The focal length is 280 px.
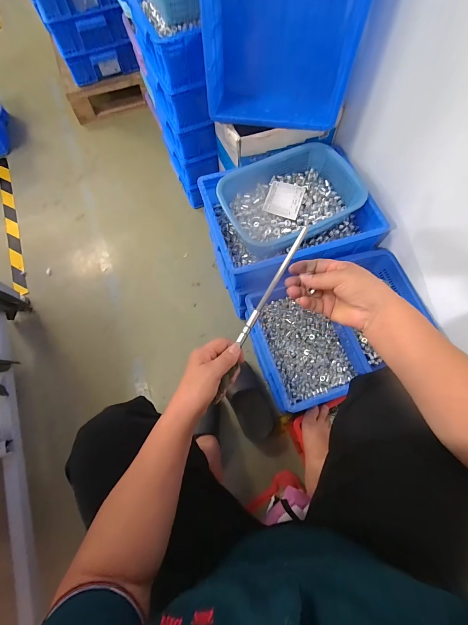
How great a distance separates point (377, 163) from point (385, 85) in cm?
15.3

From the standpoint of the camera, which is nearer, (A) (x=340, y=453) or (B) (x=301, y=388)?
(A) (x=340, y=453)

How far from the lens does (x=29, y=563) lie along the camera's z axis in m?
0.602

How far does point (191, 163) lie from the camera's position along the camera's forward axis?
0.942 m

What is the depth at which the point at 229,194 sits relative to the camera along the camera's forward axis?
2.497 ft

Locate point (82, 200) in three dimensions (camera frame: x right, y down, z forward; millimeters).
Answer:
(-625, -465, 1163)

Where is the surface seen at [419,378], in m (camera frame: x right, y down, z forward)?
(0.203, 0.073, 0.307)

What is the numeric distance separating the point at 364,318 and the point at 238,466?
0.606 m

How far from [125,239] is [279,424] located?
894 millimetres

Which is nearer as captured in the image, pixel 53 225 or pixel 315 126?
pixel 315 126

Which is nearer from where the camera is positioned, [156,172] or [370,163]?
[370,163]

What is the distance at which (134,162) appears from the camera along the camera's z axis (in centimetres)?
125.8

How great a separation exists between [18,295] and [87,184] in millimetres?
559

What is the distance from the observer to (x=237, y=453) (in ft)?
2.565

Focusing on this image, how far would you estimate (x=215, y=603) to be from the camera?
234mm

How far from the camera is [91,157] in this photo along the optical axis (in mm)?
1229

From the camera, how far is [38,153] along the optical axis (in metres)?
1.211

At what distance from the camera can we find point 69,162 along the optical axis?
1205mm

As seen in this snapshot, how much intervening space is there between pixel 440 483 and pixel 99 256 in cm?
111.7

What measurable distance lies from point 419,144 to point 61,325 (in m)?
1.070

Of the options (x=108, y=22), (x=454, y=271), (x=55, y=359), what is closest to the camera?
(x=454, y=271)

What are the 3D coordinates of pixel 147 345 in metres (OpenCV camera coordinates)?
(-0.283, 0.109, 0.915)

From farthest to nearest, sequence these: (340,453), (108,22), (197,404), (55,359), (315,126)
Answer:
(108,22) > (55,359) > (315,126) > (340,453) > (197,404)
